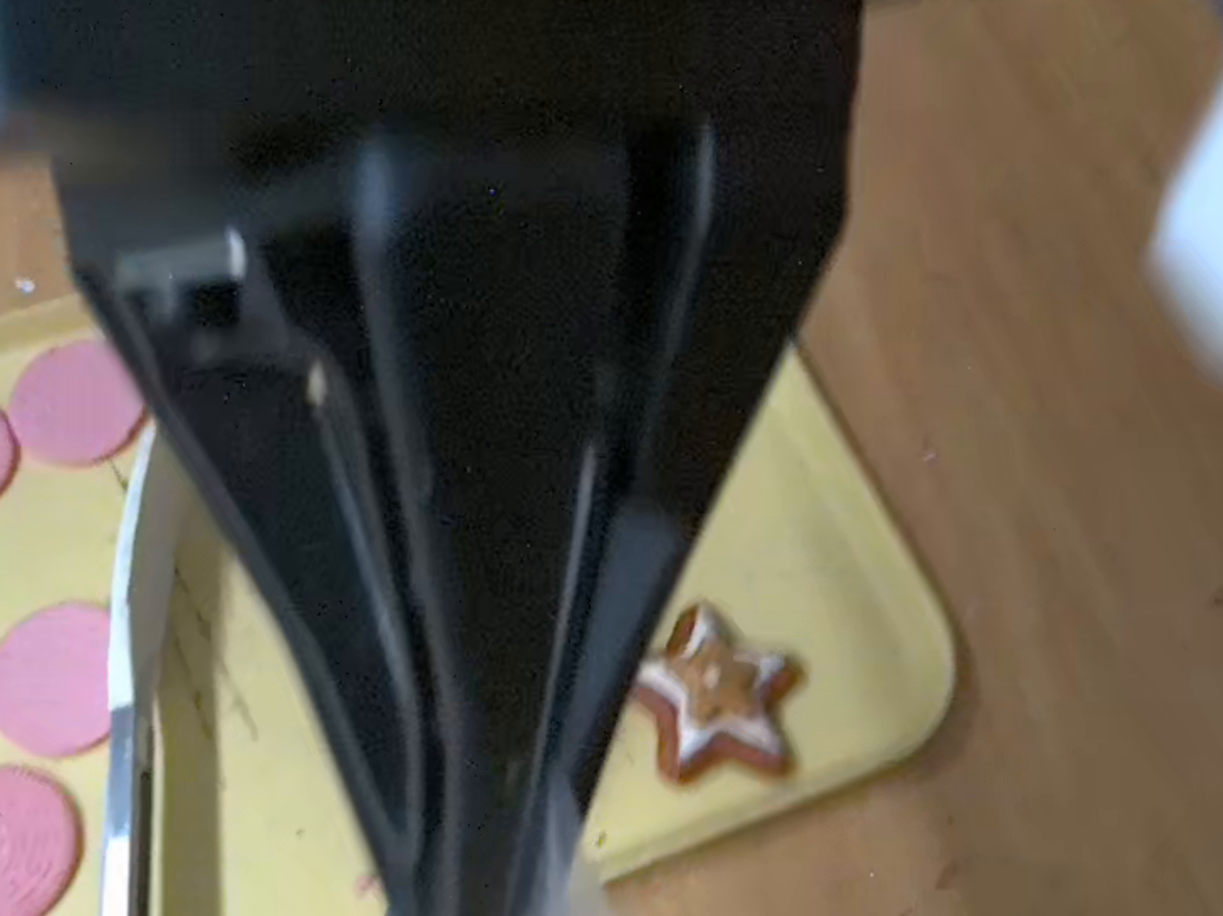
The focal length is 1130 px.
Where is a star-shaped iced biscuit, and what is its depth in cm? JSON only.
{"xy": [717, 688], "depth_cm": 31.8}
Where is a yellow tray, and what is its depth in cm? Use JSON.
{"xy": [836, 549], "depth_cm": 34.9}
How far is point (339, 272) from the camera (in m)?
0.077
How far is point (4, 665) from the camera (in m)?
0.322
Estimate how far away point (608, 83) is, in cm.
7.5
